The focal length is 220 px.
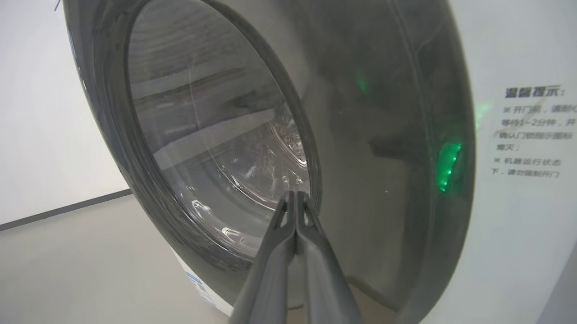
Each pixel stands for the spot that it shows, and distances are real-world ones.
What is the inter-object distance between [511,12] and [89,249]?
4.173 ft

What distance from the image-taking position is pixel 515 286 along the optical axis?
122 millimetres

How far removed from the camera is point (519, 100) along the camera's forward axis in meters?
0.09

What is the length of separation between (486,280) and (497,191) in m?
0.06

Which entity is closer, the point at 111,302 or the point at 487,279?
the point at 487,279

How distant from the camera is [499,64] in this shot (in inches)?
3.57

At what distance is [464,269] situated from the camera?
135mm

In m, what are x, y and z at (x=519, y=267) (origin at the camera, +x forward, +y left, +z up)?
(0.116, -0.131, -0.060)

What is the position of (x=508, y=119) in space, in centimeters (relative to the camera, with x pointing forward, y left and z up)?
(9.6, -10.1, 1.9)

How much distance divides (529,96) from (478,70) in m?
0.02

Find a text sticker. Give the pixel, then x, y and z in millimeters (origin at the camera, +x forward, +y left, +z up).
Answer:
(532, 130), at (93, -109, 14)

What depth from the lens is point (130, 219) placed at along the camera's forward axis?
1.03 meters

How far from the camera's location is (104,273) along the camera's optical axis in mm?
730

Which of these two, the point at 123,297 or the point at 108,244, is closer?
the point at 123,297

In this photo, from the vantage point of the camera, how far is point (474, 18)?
0.292 feet

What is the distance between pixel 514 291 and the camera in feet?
0.40

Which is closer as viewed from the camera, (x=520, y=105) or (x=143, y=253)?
(x=520, y=105)

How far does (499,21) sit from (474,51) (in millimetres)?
13
